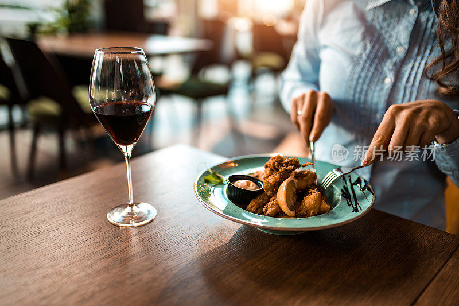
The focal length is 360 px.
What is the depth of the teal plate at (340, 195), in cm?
62.9
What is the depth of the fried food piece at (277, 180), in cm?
65.1
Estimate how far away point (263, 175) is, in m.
0.74
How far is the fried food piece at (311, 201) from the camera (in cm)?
61.5
